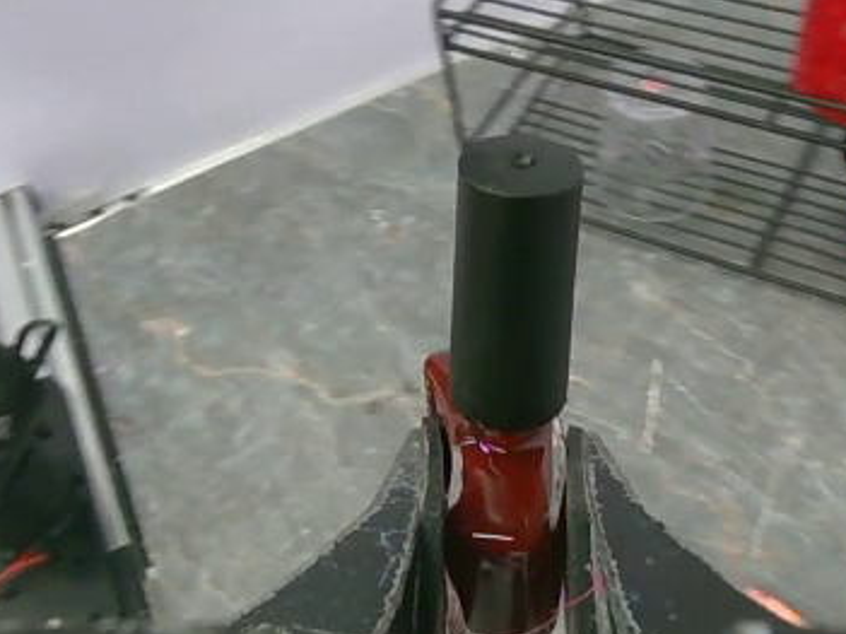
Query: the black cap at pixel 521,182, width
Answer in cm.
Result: about 1.5 centimetres
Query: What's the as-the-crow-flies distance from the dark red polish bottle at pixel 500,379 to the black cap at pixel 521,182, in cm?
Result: about 2.7 centimetres
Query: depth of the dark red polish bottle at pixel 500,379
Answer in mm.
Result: about 119 millimetres
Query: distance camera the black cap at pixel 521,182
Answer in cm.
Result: about 10.4 centimetres
